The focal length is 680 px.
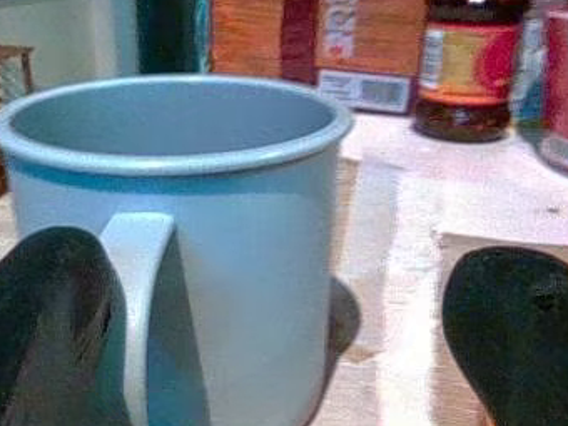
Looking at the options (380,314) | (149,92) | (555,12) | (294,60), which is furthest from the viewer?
(294,60)

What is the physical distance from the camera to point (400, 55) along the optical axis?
452 mm

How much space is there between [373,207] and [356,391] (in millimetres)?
139

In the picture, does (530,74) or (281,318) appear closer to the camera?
(281,318)

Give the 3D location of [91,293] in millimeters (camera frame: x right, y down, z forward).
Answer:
(-26, 11, 88)

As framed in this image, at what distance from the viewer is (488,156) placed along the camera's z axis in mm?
404

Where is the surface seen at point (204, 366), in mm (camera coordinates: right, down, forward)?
(-17, 32, 141)

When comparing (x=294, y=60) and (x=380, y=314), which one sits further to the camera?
(x=294, y=60)

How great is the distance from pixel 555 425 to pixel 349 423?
112 millimetres

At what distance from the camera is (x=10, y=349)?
0.212 feet

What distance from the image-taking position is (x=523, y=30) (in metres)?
0.414

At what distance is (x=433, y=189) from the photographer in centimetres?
35.2

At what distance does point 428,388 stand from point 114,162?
0.403ft

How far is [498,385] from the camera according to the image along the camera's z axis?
0.299 feet

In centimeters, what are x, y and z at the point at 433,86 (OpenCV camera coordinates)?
(9.1, -7.8, 42.6)

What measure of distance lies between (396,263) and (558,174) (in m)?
0.154

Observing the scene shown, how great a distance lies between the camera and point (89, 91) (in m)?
0.182

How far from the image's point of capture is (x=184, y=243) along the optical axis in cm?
12.9

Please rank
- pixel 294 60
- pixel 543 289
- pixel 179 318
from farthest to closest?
pixel 294 60 → pixel 179 318 → pixel 543 289

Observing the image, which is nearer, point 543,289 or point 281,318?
point 543,289

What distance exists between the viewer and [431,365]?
21.1 centimetres

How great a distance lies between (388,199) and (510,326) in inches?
9.85
